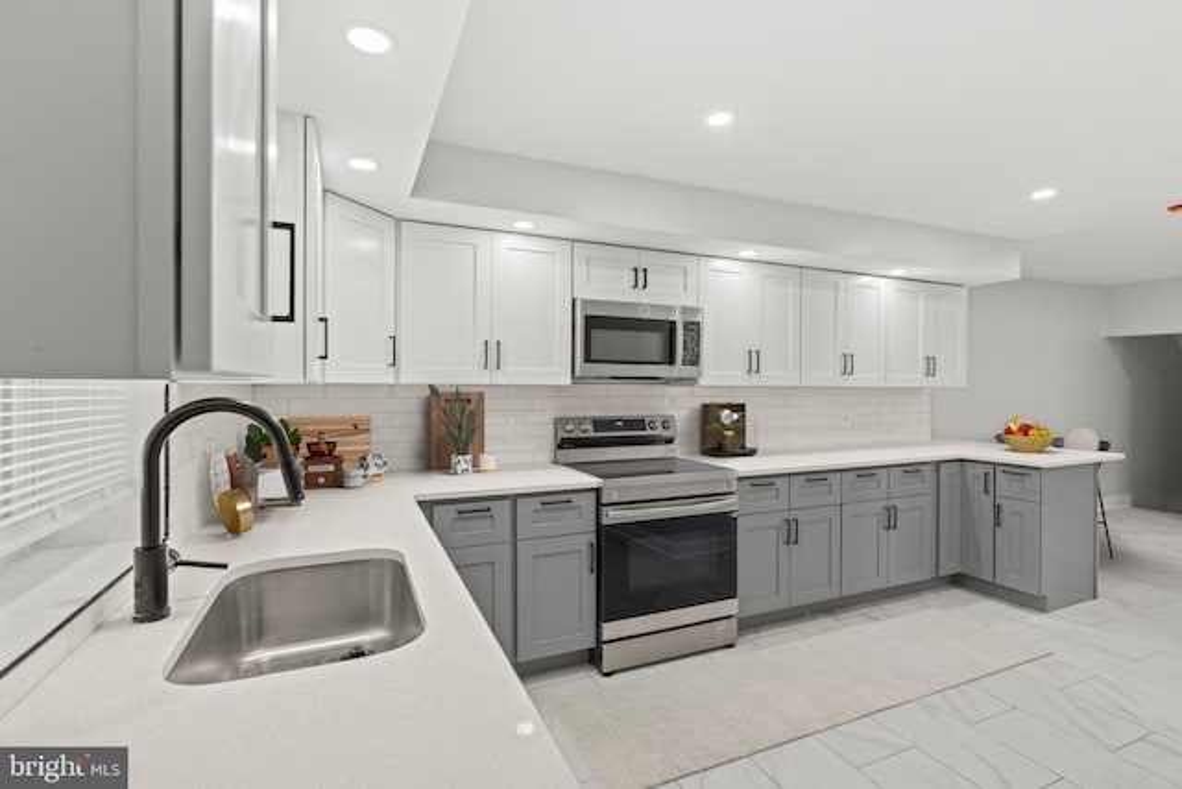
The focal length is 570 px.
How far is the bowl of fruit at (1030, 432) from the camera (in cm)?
392.6
